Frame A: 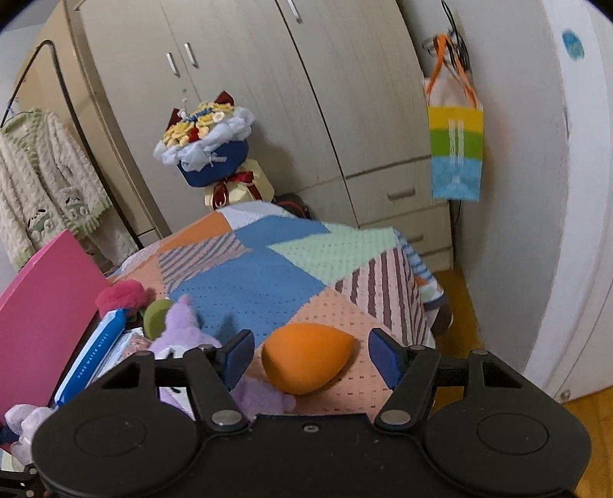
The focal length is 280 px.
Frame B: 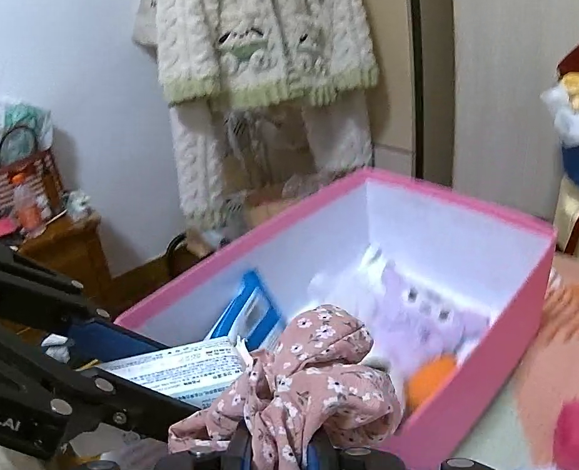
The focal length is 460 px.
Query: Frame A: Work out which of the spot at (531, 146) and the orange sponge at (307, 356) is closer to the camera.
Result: orange sponge at (307, 356)
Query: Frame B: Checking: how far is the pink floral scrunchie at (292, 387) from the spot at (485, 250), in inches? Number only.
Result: 12.4
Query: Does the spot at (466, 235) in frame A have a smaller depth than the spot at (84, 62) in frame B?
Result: yes
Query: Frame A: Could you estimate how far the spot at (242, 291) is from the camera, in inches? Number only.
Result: 9.7
